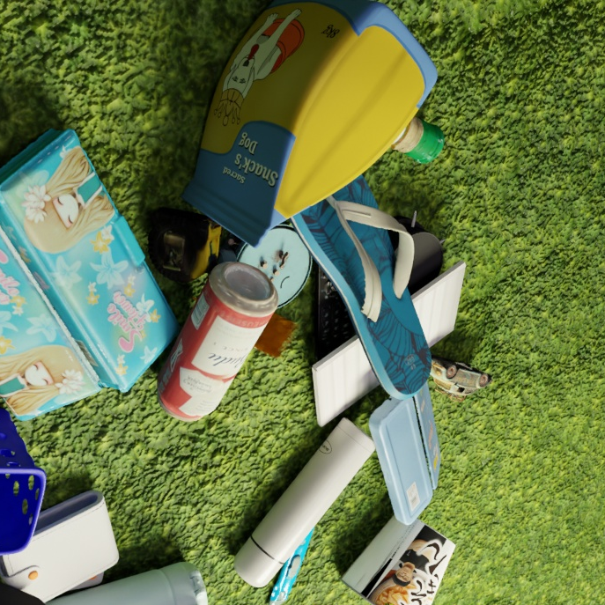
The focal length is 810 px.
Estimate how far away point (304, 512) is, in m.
0.936
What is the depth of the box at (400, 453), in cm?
99.2
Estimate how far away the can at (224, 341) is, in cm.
76.2
